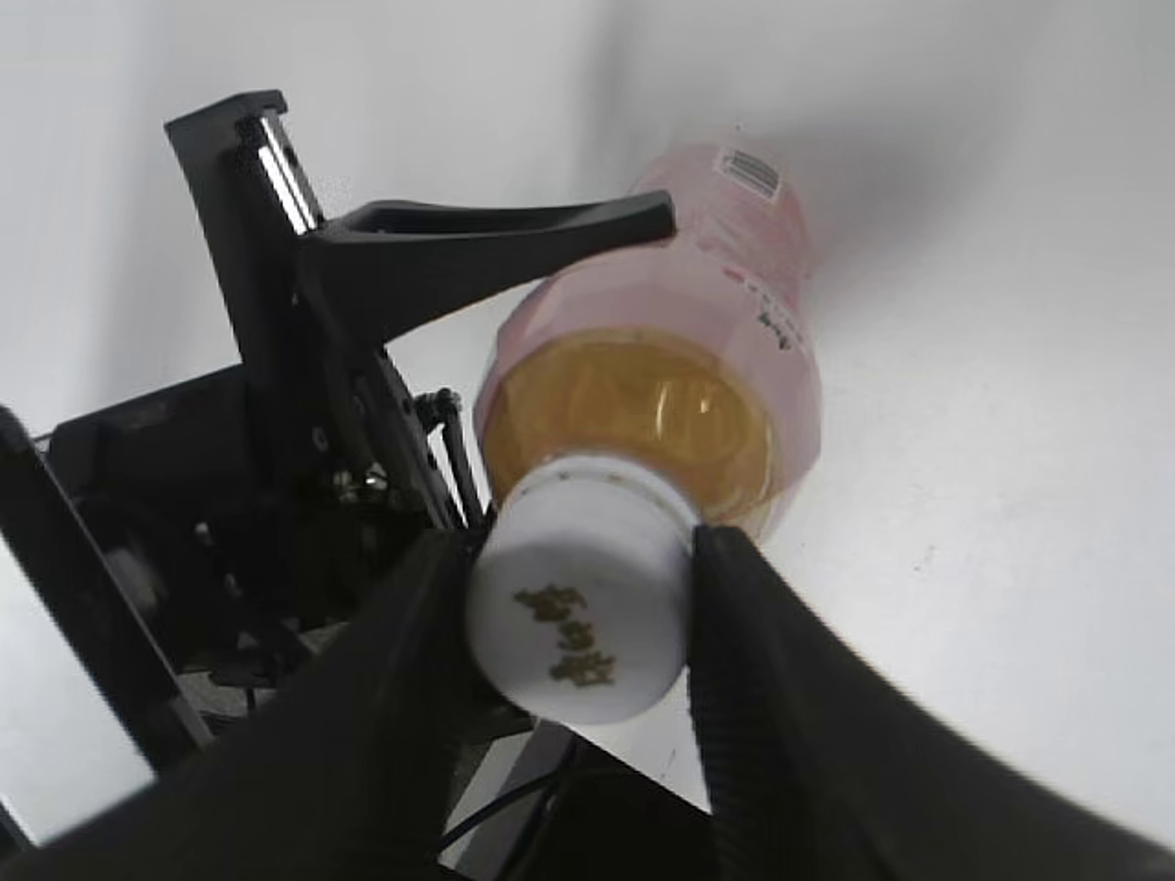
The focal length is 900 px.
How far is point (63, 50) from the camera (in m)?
0.444
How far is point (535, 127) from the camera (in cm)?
33.6
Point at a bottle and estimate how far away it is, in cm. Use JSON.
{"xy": [647, 412], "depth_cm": 14.3}
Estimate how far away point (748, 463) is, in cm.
14.5
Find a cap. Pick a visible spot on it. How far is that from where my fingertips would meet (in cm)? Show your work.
Where the fingertips would meet: pixel (582, 596), depth ≈ 12.1 cm
Cap: pixel (577, 610), depth ≈ 10.9 cm
Ahead = object depth − fingertip depth = 10.9 − 12.1 = -1.2 cm
Right of the fingertips ≈ -0.1 cm
Down from the fingertips ≈ -0.1 cm
Straight-line distance = √(ahead² + right² + down²) = √((-1.2)² + (-0.1)² + (-0.1)²) = 1.2 cm
